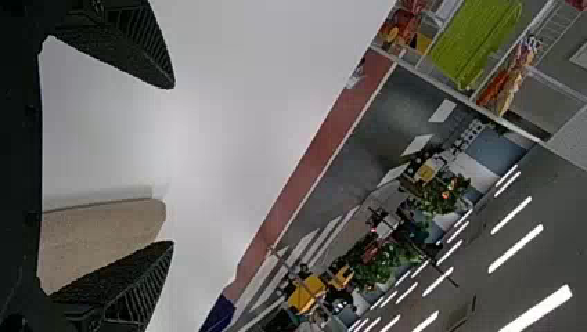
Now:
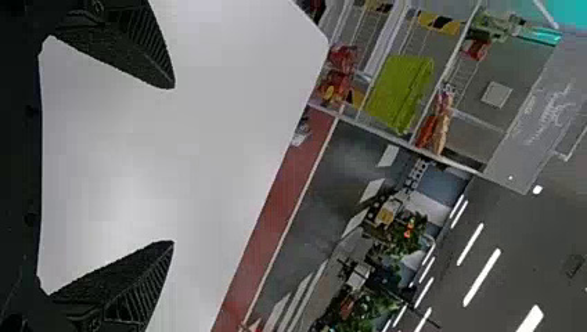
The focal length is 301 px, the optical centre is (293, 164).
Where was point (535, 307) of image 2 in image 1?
[564, 287]
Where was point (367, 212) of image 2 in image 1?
[407, 166]
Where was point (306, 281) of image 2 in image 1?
[335, 222]
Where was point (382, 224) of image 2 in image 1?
[421, 181]
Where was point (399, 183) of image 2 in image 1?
[448, 142]
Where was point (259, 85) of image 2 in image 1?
[327, 20]
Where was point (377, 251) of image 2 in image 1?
[410, 205]
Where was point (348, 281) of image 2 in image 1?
[375, 229]
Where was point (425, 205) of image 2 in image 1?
[471, 169]
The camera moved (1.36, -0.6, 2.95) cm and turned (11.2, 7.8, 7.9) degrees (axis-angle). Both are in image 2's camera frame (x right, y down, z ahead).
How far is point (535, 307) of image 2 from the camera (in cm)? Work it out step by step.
In image 1: (564, 287)
Lens distortion: small
With the camera's turn undone = (564, 287) rotated by (-11.2, -7.8, -7.9) degrees = (534, 307)
Disparity in x = 534 - 535 = -1 px, too small to triangulate
Depth by eye ~ 332.6 cm
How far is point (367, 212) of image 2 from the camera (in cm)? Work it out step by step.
In image 1: (407, 166)
Lens distortion: small
With the camera's turn undone = (407, 166) rotated by (-11.2, -7.8, -7.9) degrees = (367, 212)
Disparity in x = 367 - 367 = 0 px, too small to triangulate
Depth by eye ~ 828.7 cm
